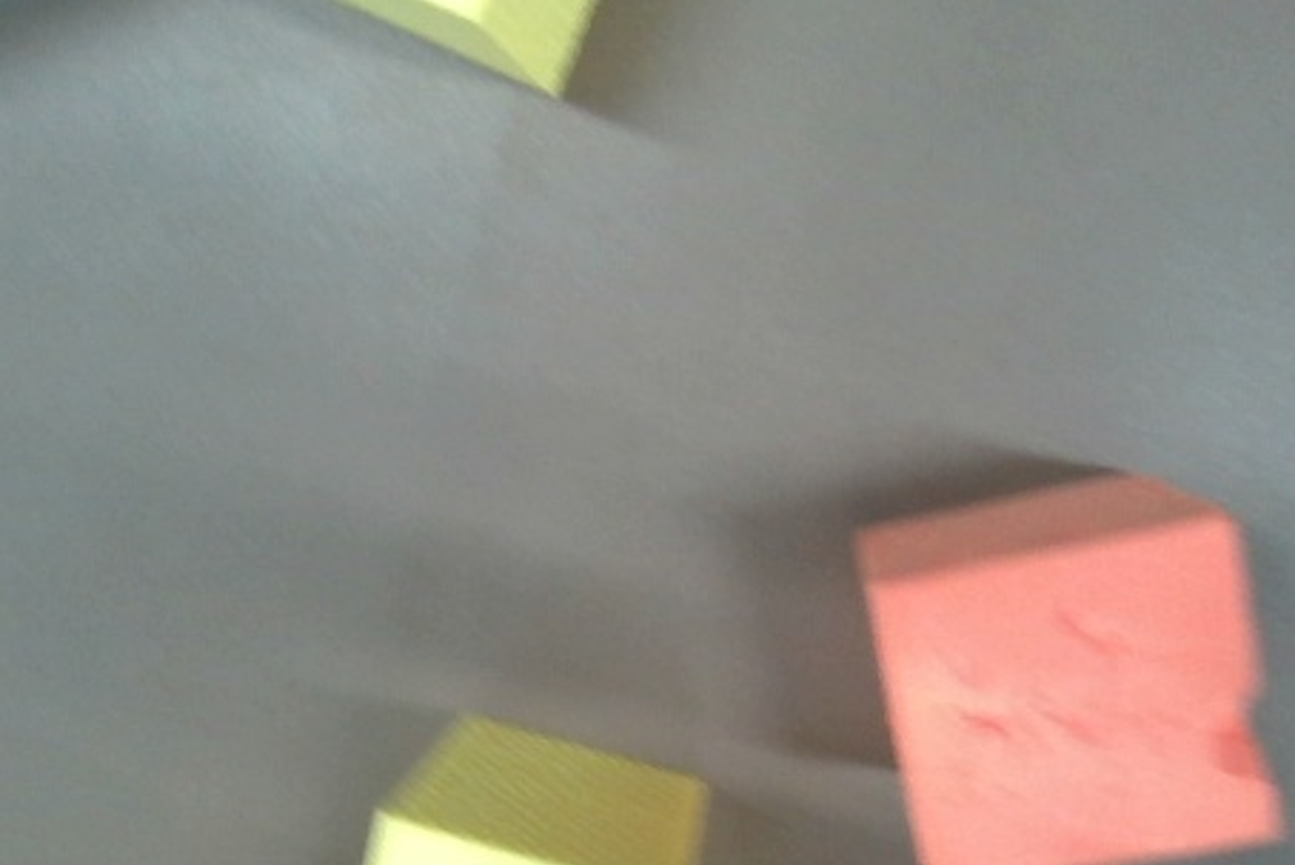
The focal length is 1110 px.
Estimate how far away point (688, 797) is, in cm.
25.9
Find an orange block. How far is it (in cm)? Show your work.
Position in the image: (1068, 689)
Opposite edges: (888, 714), (1256, 648)
Span in pixels = sqrt((1256 - 888)^2 + (714 - 648)^2) = 374 px
Real span ≈ 6.4 cm
Depth = focal length * real span / span in pixels = 1110 * 6.4 / 374 = 19.0 cm
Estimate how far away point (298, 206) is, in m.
0.255
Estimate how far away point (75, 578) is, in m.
0.281
